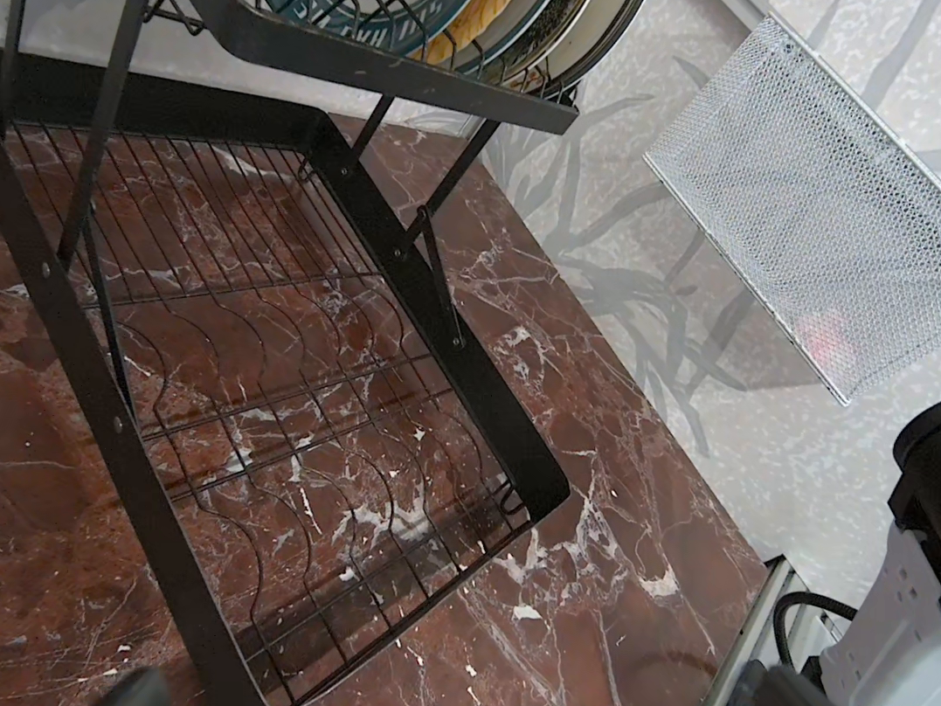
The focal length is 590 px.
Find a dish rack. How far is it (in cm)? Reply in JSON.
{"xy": [329, 461], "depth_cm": 43.0}
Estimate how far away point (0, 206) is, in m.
0.35
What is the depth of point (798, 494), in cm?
74.9
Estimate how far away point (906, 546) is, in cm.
33.2
